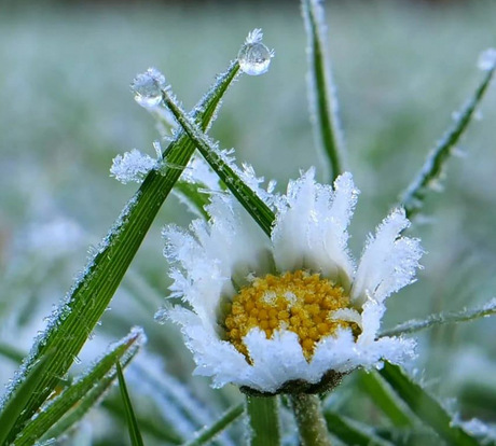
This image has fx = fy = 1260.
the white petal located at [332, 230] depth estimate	0.079 m.
